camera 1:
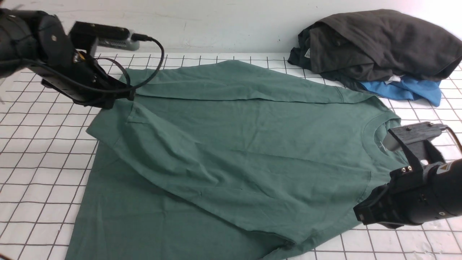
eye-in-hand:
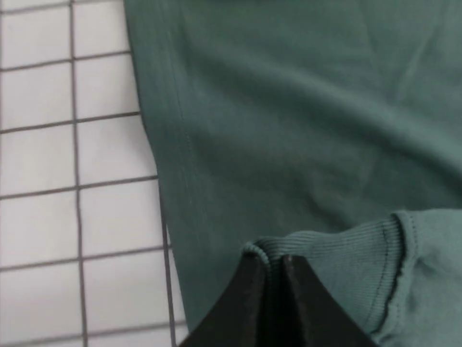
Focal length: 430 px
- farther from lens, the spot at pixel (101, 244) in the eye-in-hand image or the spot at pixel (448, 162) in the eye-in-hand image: spot at pixel (101, 244) in the eye-in-hand image
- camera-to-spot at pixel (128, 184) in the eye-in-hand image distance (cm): 26.3
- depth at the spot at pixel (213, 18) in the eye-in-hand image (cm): 27.6
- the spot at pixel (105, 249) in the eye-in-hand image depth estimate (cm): 25.7
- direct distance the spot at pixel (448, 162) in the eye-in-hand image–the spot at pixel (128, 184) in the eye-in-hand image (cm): 18.1
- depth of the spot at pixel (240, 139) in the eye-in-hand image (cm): 25.7
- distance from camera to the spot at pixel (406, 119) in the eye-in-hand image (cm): 23.7
